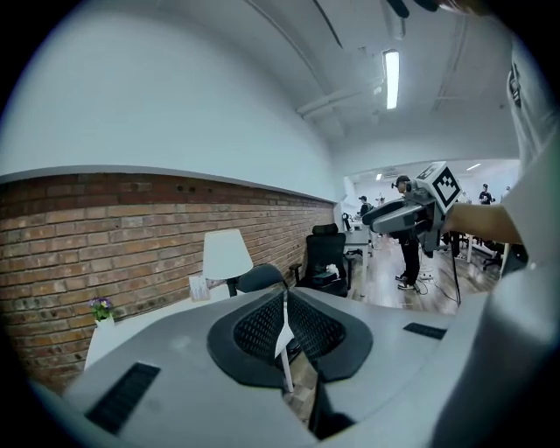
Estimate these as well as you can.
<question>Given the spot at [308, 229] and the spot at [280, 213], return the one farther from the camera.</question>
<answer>spot at [308, 229]</answer>
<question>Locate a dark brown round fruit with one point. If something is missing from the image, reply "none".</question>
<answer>none</answer>
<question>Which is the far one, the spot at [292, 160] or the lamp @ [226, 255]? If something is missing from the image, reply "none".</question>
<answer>spot at [292, 160]</answer>
